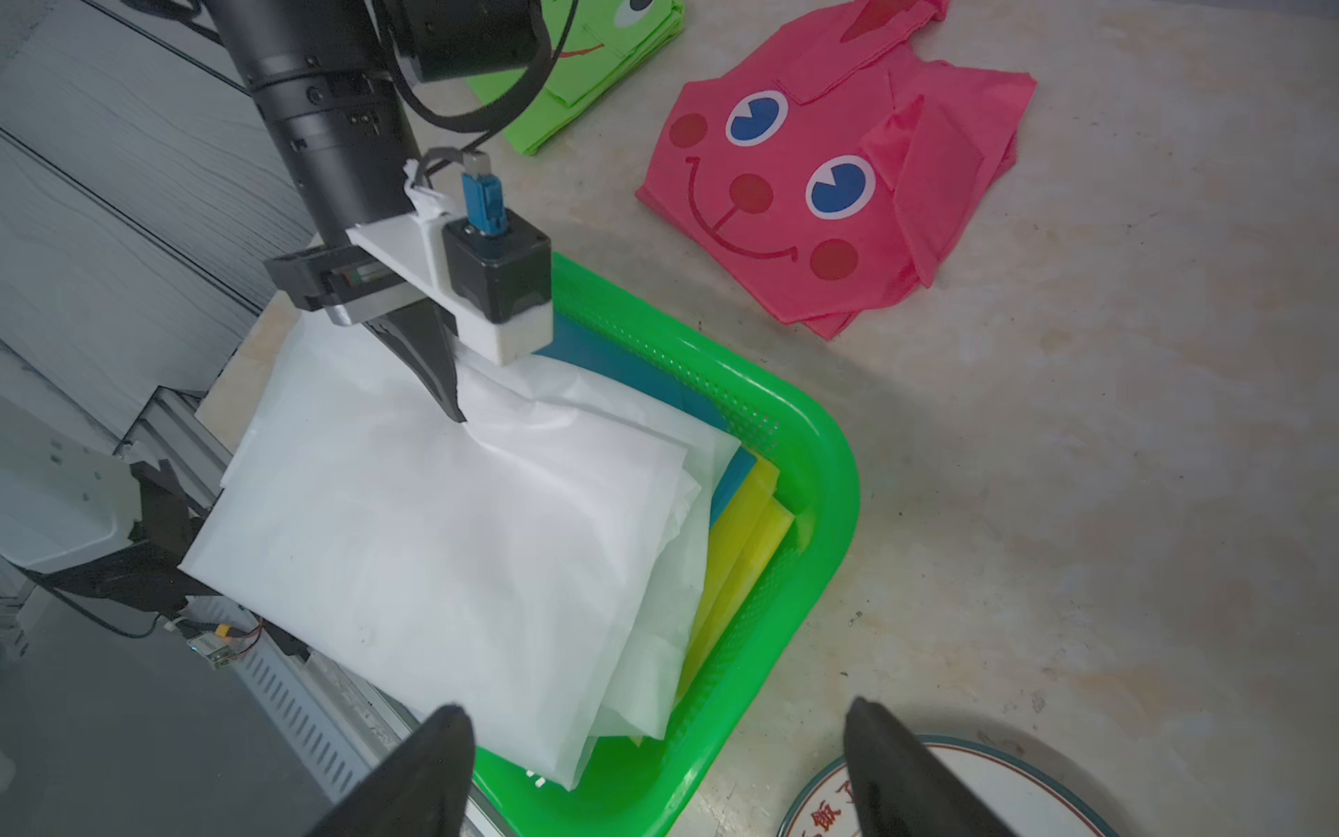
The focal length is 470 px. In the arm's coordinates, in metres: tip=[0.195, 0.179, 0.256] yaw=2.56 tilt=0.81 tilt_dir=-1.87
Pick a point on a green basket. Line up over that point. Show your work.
Green basket: pixel (630, 797)
Going straight down, the gripper lands at: (749, 643)
Gap right in the image ~ -0.069 m
Gap up in the image ~ -0.074 m
Image right, in the arm's axes = (cos(yaw), sin(yaw)) = (cos(2.56), sin(2.56)) = (-0.836, 0.549)
Image up, in the arm's axes = (-sin(yaw), cos(yaw)) = (-0.549, -0.836)
Move = gap right * image right + gap up * image up = -0.069 * (-0.836, 0.549) + (-0.074) * (-0.549, -0.836) = (0.098, 0.024) m
Goal = tip + move = (0.195, 0.179) + (0.098, 0.024) = (0.293, 0.203) m
Distance to move = sqrt(0.098**2 + 0.024**2) = 0.101 m
Already lined up (within 0.02 m)? 0.101 >= 0.02, so no
